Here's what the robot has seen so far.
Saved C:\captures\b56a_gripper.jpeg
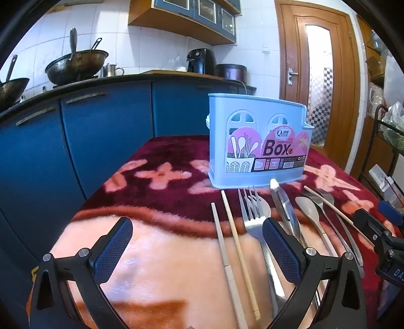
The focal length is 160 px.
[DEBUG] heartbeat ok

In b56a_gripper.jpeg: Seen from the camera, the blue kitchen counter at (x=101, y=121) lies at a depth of 45.2cm.
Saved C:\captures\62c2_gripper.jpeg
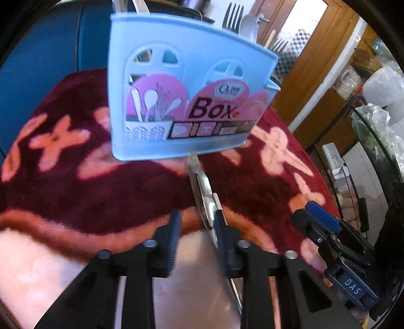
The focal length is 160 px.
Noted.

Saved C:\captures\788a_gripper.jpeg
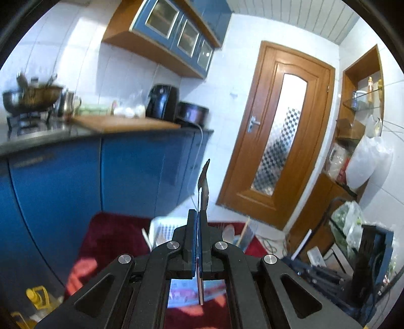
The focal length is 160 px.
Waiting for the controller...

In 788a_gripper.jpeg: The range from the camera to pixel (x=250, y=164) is 152.7cm.
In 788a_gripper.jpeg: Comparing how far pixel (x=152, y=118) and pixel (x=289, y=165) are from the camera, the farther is pixel (x=289, y=165).
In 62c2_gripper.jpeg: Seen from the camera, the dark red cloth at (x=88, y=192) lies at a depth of 11.5cm.
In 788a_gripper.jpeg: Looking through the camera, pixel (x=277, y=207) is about 151.3cm away.
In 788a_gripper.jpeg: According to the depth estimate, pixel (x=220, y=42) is 119.8cm from the camera.
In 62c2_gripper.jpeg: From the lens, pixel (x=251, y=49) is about 9.1cm away.
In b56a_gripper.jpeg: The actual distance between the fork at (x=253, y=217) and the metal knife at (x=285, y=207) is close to 5.0cm.
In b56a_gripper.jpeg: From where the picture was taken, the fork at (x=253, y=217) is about 16.6cm away.
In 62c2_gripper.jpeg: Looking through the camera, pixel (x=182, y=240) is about 11.9cm away.
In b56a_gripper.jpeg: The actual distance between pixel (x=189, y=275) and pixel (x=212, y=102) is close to 20.8cm.
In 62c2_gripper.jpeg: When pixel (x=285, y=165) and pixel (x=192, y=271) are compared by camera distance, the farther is pixel (x=285, y=165).
